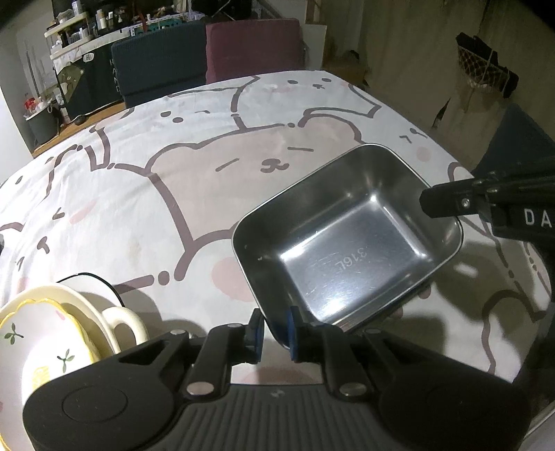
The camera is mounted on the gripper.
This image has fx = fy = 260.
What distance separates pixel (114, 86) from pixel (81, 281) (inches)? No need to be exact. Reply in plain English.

The Euclidean distance from pixel (114, 86) to pixel (81, 281) measures 78 in.

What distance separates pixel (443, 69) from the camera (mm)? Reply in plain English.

From where the picture was taken, pixel (443, 69) is about 1467 mm away.

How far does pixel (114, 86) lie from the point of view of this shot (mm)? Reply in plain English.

The distance between the lens and pixel (114, 86) is 1320 mm.

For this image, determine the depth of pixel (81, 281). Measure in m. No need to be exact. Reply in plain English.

Relative to the camera, pixel (81, 281) sits at a depth of 0.17 m.

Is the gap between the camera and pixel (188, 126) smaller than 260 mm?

No.

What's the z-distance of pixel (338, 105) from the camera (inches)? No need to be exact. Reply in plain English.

The distance from the camera to pixel (338, 105) is 16 in.

